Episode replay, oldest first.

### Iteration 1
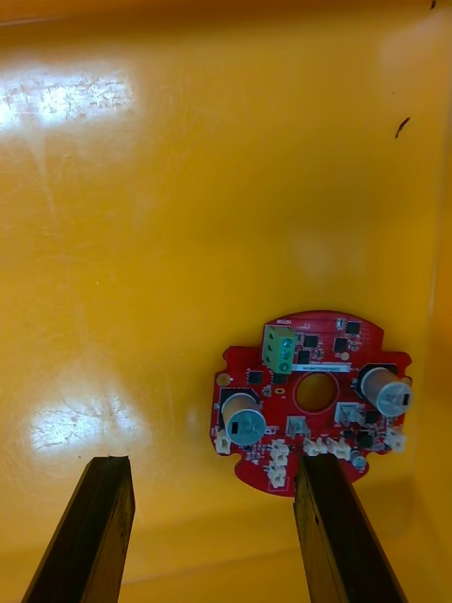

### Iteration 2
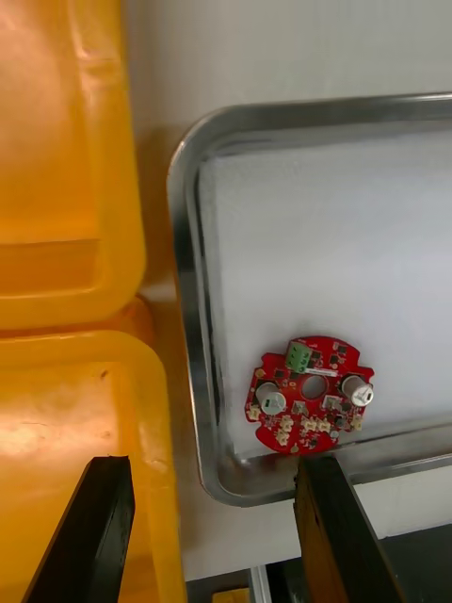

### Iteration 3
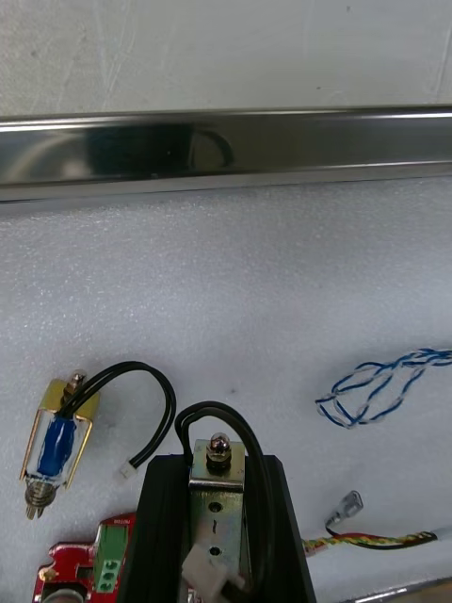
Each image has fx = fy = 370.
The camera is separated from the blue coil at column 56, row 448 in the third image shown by 4.2 inches.
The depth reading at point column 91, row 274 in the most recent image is 4.1 inches.
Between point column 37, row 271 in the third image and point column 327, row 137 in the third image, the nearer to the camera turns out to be point column 327, row 137 in the third image.
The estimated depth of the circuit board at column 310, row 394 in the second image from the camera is 10.2 inches.
